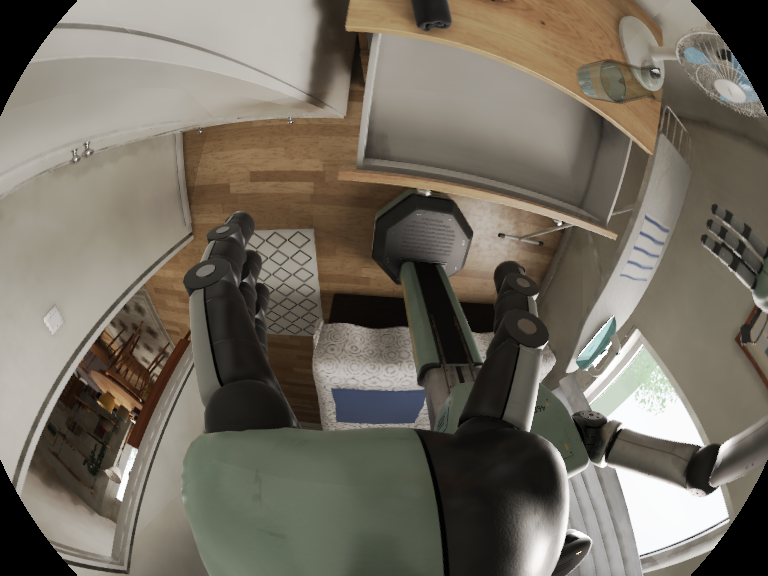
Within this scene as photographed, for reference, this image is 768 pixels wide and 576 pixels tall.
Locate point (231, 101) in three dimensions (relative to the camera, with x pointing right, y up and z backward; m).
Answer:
(-0.306, 0.375, -0.346)

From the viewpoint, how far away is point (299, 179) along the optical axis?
1.265 metres

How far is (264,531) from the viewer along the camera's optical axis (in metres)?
0.018

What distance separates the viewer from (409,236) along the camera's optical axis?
122.6 centimetres

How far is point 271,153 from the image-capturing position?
116.2 centimetres

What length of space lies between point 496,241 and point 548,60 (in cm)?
134.3

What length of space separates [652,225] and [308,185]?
63.97 inches

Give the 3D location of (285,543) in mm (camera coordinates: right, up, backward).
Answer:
(-12, -30, -17)

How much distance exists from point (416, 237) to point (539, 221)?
3.065 feet

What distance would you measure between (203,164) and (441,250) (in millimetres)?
1501

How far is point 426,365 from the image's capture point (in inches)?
29.52

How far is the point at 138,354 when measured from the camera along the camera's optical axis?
7.091 feet

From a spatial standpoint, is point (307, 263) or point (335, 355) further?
point (307, 263)

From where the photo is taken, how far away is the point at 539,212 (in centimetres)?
47.8

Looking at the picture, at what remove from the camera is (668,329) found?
0.641 meters

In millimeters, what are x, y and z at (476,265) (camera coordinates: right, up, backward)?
(625, 152, -1632)

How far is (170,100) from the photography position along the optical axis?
203 mm

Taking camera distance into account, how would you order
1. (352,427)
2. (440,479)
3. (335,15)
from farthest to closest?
(352,427), (335,15), (440,479)

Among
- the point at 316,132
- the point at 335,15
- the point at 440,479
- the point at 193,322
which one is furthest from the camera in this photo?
the point at 316,132

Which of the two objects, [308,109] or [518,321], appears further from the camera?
[308,109]

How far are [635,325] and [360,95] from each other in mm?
1877

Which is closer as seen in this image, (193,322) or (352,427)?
(193,322)

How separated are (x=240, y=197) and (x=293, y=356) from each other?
1.405 meters
